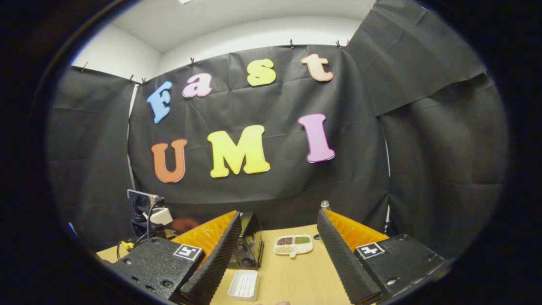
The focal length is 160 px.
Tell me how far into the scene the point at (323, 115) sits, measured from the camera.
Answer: Approx. 34.6 in
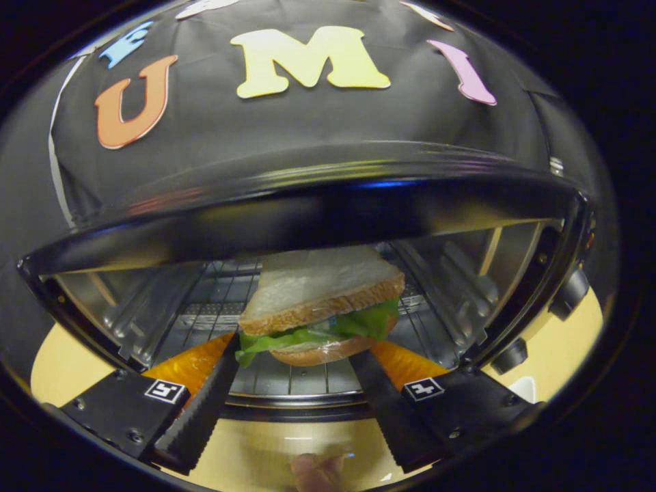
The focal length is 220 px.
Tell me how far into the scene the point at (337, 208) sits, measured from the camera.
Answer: Approx. 2.5 in
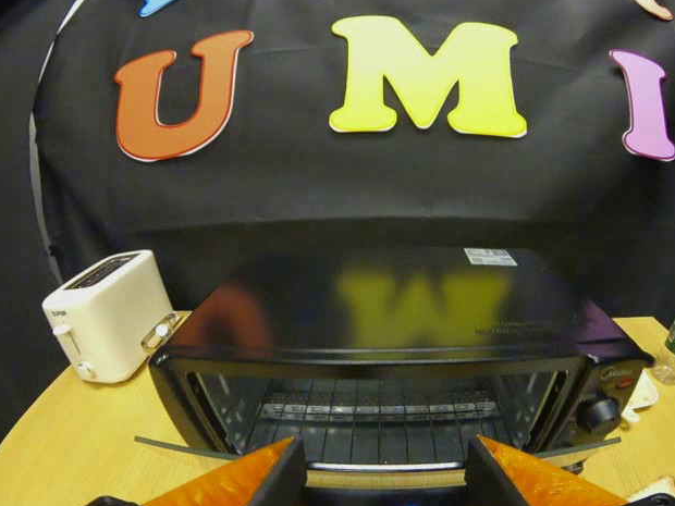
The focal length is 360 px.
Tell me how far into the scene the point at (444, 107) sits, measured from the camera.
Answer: Approx. 20.7 in
